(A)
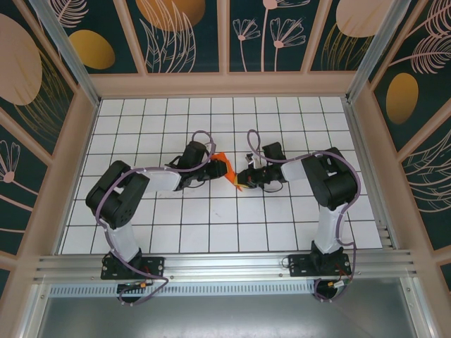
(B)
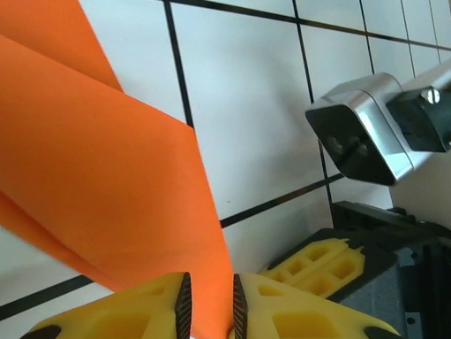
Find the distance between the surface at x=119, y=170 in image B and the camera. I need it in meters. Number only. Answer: 0.12
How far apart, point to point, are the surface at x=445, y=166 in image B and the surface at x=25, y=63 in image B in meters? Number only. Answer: 0.16
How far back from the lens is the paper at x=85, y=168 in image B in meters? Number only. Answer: 0.11
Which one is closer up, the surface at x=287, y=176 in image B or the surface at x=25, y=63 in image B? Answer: surface at x=25, y=63 in image B
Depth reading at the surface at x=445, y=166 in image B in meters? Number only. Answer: 0.15
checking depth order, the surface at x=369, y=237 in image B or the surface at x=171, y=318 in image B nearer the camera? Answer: surface at x=171, y=318 in image B
